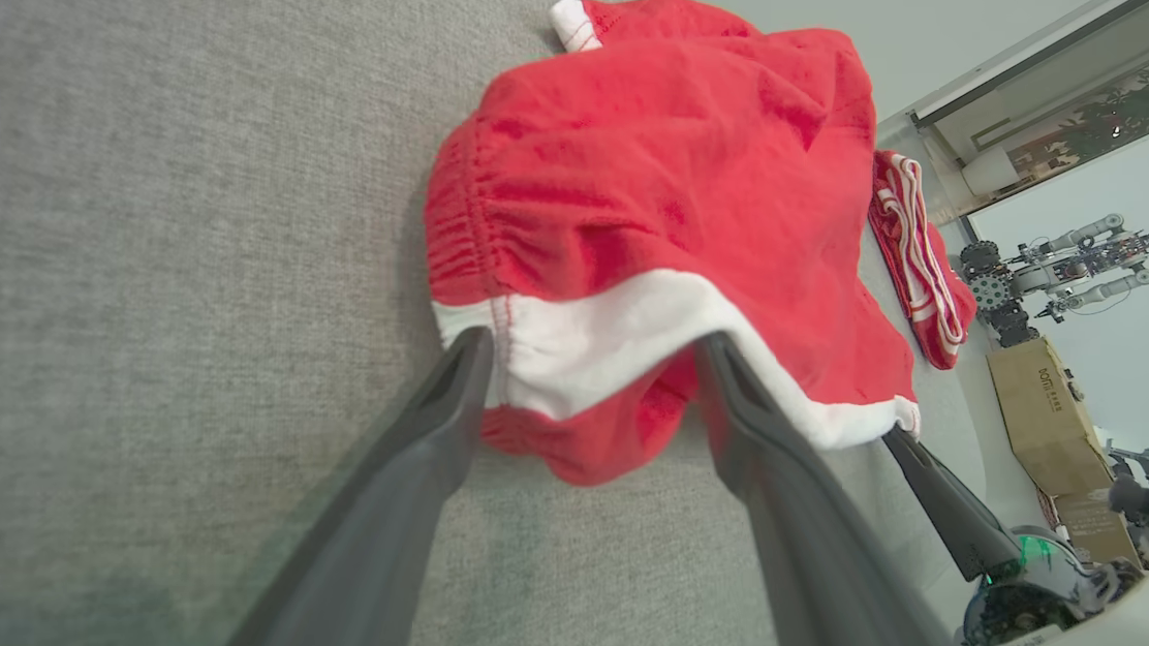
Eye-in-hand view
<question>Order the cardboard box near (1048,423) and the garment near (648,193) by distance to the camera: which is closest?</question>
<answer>the garment</answer>
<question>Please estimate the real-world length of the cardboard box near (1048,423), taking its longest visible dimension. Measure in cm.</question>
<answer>68.6 centimeters</answer>
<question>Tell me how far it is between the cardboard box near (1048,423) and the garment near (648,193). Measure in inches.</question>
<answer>113.1 inches</answer>
